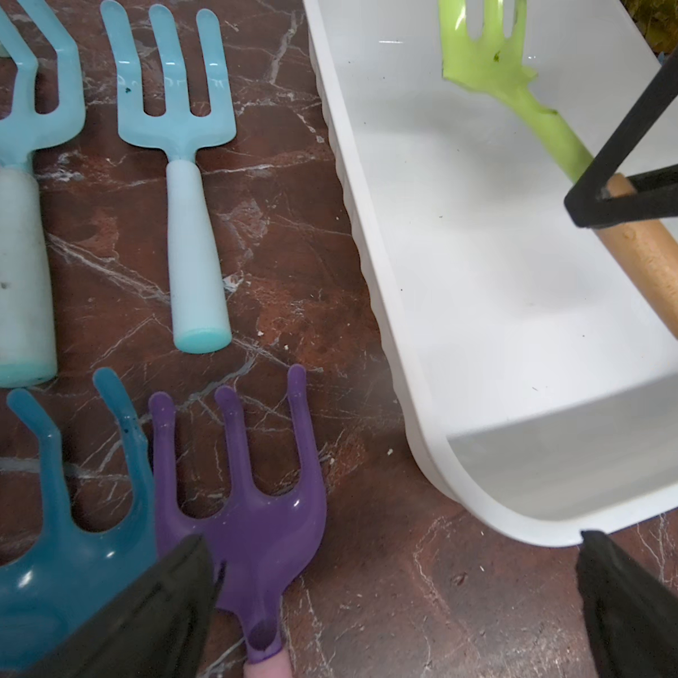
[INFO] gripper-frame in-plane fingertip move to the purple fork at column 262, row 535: Left 0.058 m; down 0.061 m.
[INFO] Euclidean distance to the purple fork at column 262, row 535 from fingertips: 0.099 m.
